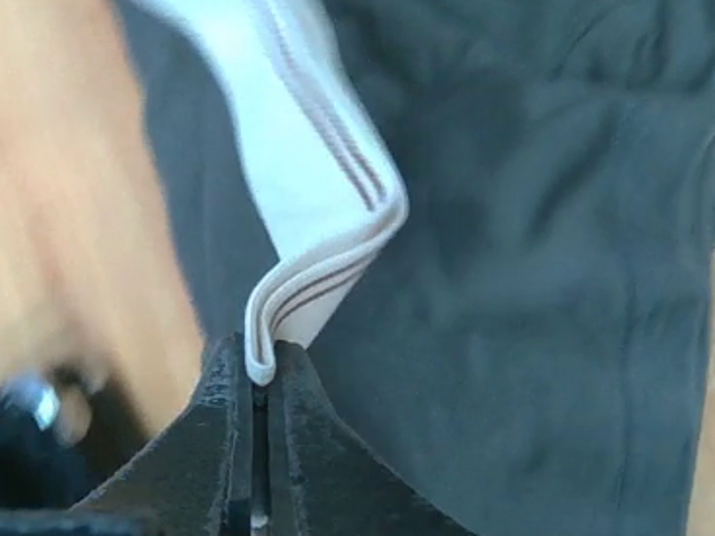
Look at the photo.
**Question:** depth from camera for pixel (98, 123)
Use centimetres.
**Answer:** Its depth is about 27.2 cm.

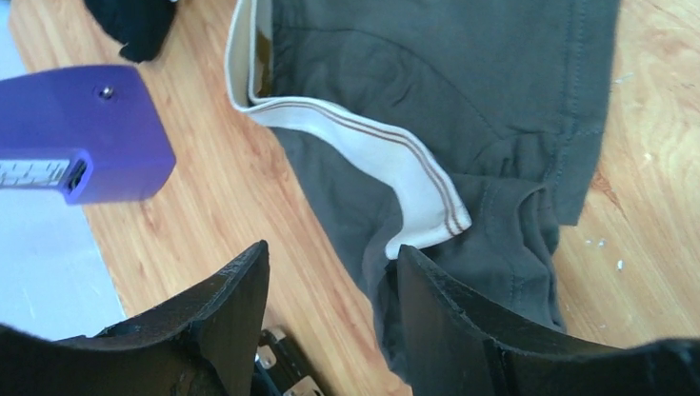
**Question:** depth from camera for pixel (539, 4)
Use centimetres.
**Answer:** Its depth is about 16.8 cm.

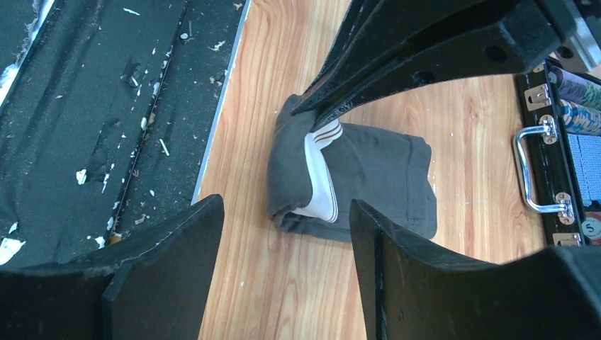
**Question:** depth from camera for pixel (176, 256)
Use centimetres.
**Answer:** Its depth is about 9.4 cm.

